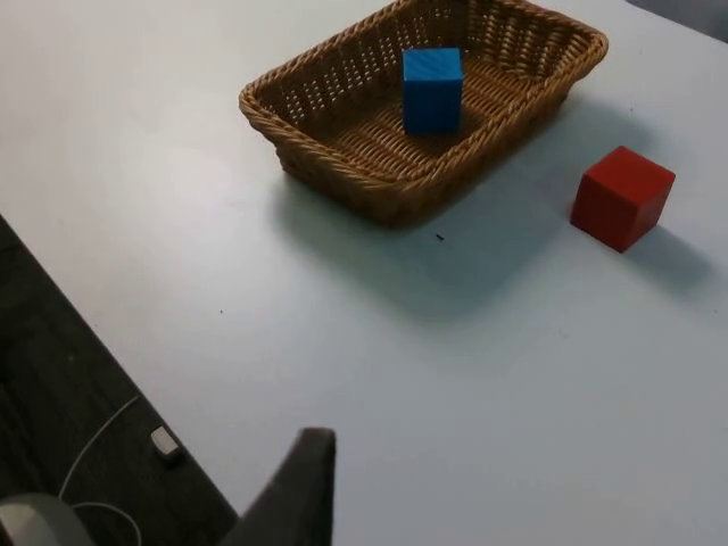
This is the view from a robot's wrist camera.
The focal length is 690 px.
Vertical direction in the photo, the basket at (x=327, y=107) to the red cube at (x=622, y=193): down.
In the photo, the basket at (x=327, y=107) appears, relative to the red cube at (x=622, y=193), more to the left.
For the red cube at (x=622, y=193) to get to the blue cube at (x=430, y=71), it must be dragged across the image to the left.
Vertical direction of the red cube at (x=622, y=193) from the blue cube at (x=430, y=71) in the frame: down
